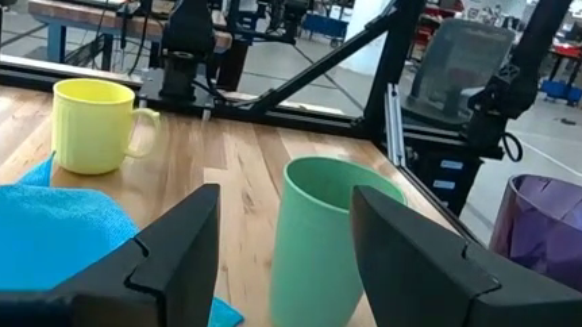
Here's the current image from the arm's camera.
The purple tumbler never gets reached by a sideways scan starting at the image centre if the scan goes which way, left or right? left
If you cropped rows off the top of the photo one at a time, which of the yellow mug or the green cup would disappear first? the yellow mug
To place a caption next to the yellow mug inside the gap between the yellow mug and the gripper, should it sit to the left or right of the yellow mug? right
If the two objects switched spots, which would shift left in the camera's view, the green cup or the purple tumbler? the purple tumbler
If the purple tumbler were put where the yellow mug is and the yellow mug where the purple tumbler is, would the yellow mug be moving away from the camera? no
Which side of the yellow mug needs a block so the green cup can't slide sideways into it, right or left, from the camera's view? right
